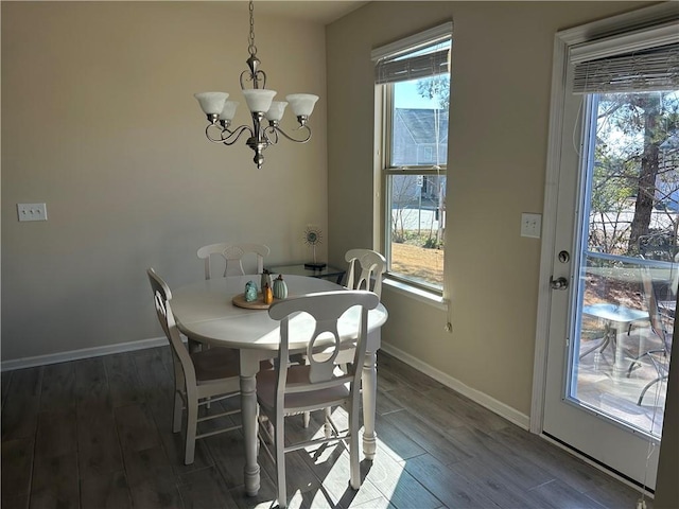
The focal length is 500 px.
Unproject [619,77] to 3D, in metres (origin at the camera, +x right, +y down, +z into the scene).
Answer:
(1.17, -0.74, 2.09)

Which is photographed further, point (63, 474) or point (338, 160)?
point (338, 160)

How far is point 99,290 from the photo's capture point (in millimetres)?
3756

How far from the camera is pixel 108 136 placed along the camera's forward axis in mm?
3635

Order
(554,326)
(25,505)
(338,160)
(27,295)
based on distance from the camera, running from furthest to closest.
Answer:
(338,160), (27,295), (554,326), (25,505)

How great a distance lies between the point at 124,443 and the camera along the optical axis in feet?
8.49

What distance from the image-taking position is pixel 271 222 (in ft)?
14.1

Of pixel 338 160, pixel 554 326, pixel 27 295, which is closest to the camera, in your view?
pixel 554 326

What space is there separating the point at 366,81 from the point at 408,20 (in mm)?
602

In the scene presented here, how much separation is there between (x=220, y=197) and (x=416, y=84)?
178cm

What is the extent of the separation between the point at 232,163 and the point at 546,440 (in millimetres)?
2979

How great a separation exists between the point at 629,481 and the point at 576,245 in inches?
42.5

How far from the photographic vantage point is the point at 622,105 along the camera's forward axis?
2129 mm

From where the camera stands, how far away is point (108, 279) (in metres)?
3.77

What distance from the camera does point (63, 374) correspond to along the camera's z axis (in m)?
3.47

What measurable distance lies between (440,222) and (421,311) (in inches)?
25.0

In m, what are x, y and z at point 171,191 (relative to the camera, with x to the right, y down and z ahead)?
(-1.31, -0.49, 3.88)

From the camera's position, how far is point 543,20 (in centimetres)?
242

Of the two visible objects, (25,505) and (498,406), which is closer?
(25,505)

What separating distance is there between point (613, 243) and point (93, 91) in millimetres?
3446

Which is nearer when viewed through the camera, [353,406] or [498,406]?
[353,406]

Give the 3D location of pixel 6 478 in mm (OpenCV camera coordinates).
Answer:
(-1523, 1027, 2281)

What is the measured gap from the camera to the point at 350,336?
211 cm
